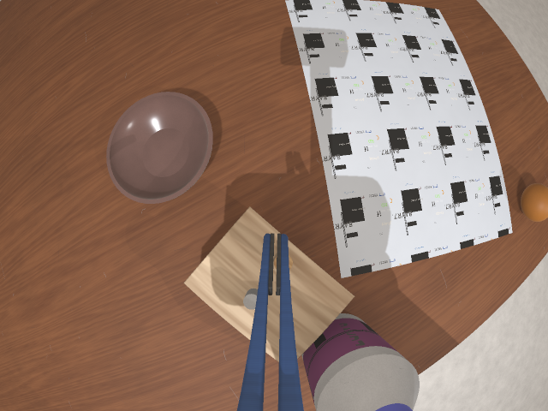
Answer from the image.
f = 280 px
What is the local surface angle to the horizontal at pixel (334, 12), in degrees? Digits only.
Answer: 0
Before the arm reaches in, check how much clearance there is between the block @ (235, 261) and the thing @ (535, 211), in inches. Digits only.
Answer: 8.8
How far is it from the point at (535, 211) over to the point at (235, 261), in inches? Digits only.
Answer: 11.9
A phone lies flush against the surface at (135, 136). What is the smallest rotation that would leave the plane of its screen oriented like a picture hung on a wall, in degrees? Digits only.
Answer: 55
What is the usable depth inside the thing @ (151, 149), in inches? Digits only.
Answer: 0.9
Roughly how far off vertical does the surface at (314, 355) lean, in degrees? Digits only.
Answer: 0
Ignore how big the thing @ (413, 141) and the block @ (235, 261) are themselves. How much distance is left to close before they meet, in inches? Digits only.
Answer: 0.2
